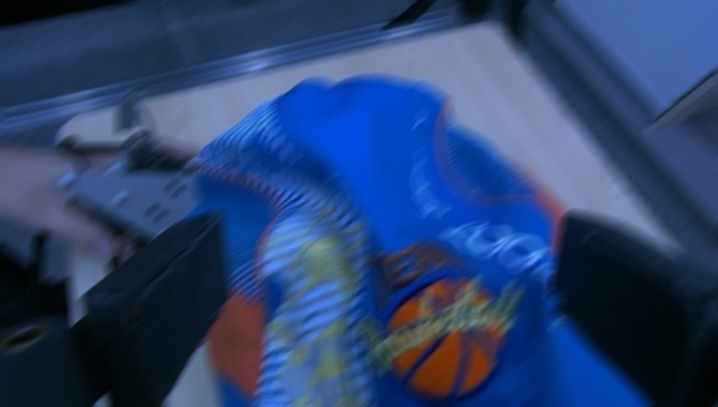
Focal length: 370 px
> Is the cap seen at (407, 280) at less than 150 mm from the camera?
yep
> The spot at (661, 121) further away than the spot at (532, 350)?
yep
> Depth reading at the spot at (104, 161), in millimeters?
285
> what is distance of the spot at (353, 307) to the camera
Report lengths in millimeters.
105
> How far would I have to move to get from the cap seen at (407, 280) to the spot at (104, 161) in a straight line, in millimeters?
292
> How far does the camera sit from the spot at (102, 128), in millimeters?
427
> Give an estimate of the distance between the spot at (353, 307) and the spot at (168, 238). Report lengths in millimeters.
52
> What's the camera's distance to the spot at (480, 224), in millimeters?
125
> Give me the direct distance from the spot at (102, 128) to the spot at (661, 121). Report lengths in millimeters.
1572
